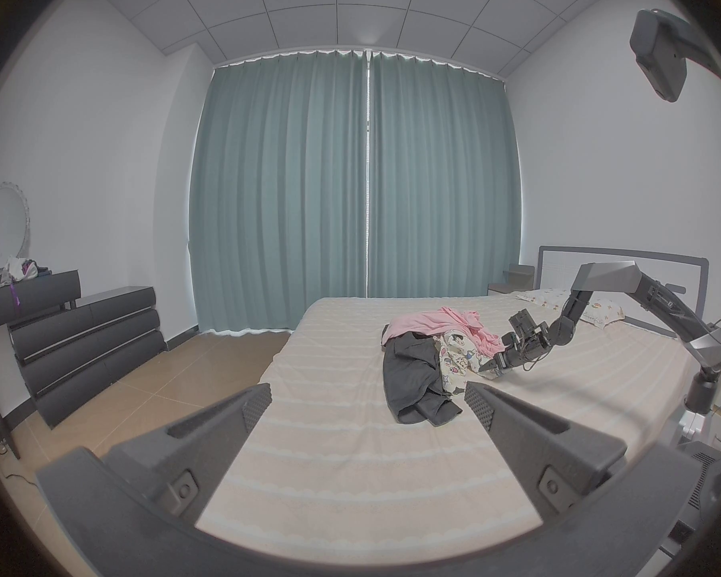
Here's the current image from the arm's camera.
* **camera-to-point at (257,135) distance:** 149 centimeters
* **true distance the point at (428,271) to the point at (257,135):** 200 centimeters
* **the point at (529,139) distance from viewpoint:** 140 centimeters
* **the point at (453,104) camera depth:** 151 centimeters
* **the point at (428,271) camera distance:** 179 centimeters
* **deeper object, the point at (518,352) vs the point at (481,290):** the point at (481,290)
